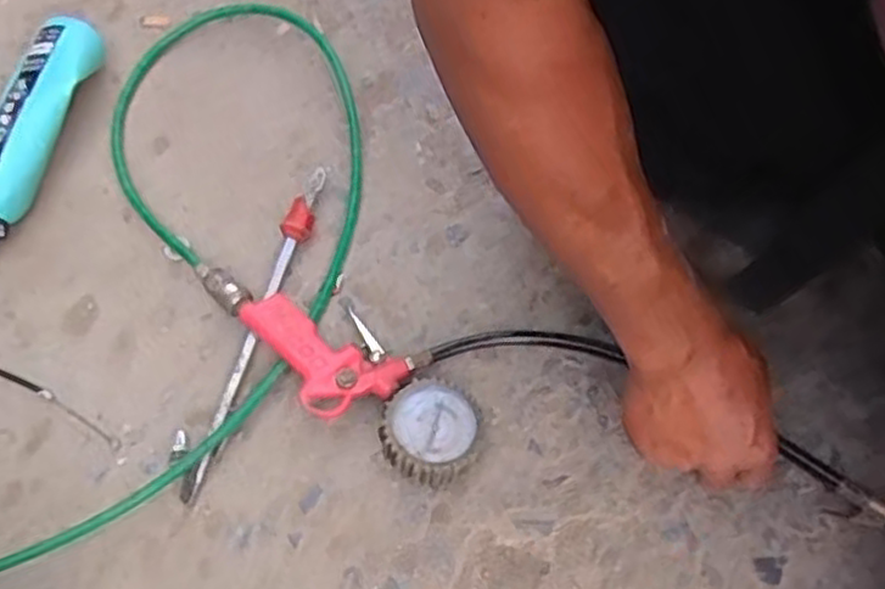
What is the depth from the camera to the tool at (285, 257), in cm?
61.1
